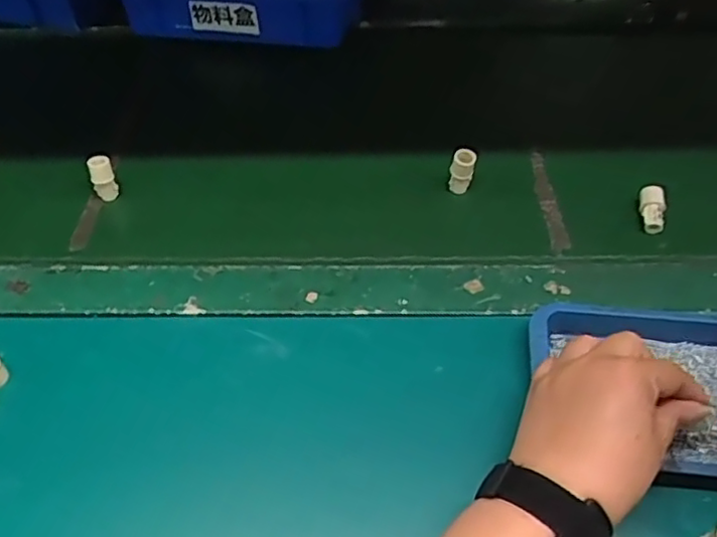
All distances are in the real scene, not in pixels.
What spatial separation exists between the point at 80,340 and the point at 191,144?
45.8 cm

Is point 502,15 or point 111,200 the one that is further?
point 502,15

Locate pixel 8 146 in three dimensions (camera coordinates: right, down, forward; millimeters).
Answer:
(-492, -172, 898)

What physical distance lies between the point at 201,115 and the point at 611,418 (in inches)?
26.32

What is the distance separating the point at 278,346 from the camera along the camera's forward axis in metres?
0.487

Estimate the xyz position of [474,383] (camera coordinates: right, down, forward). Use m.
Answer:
(0.082, 0.082, 0.468)

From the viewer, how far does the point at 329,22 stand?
71.5 cm

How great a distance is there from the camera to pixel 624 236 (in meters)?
0.565

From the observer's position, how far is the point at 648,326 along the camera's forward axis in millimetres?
477

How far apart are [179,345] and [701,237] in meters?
0.437

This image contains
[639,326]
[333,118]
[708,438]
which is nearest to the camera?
[708,438]

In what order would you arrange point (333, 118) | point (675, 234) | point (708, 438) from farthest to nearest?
point (333, 118)
point (675, 234)
point (708, 438)

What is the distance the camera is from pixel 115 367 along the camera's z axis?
480 millimetres

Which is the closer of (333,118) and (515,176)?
(515,176)

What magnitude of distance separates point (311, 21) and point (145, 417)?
0.468 meters

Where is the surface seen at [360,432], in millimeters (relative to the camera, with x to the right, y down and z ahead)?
(1, 113, 447)

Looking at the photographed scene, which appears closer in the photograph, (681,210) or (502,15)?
(681,210)

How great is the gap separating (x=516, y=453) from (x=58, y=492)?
0.299m

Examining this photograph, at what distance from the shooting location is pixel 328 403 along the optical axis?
0.460 m

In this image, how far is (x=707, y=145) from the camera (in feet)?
2.139

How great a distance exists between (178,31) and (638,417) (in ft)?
2.122

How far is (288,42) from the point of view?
2.433ft

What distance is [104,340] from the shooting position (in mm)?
494
